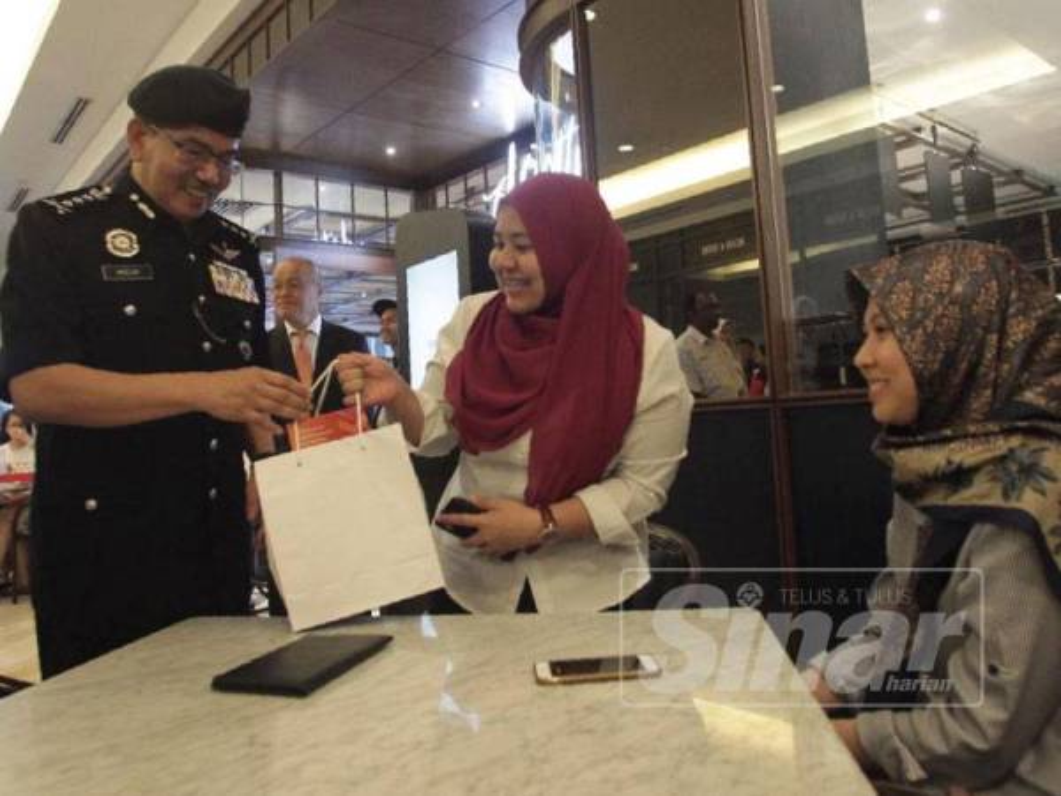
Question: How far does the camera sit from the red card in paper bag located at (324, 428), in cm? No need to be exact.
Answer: 167cm

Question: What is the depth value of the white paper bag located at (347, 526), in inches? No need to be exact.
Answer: 65in

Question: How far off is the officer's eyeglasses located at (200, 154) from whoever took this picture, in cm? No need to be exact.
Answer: 189cm

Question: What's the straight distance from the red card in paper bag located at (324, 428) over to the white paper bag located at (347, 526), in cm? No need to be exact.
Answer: 15cm

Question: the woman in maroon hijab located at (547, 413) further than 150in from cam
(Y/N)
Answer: N

